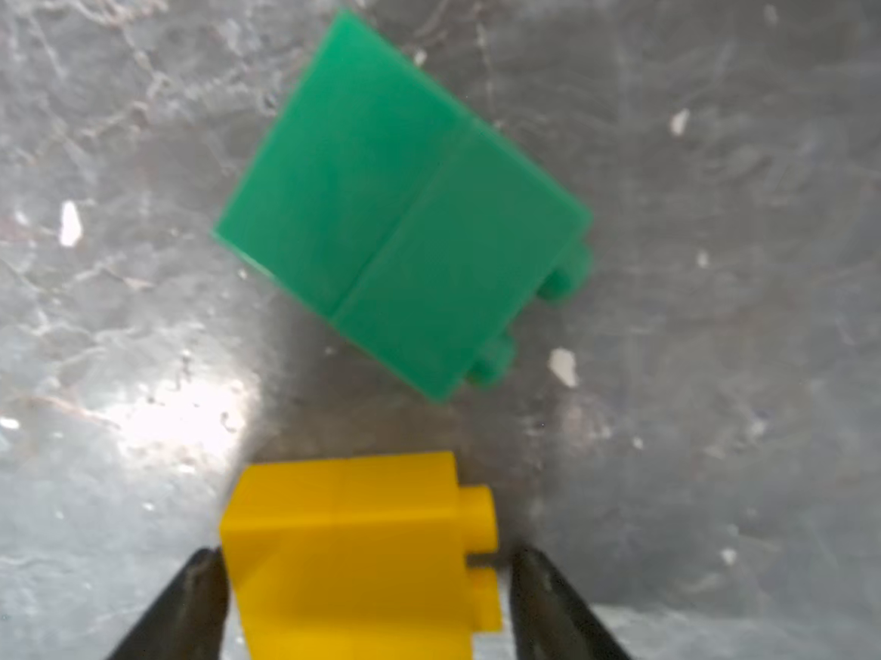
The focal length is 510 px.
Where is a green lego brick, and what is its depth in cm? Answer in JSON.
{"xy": [393, 211], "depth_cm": 6.5}
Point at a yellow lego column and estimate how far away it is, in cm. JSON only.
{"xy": [352, 538], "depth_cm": 8.1}
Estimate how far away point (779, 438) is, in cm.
8.5
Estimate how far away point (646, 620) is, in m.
0.097
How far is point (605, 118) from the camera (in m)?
0.074
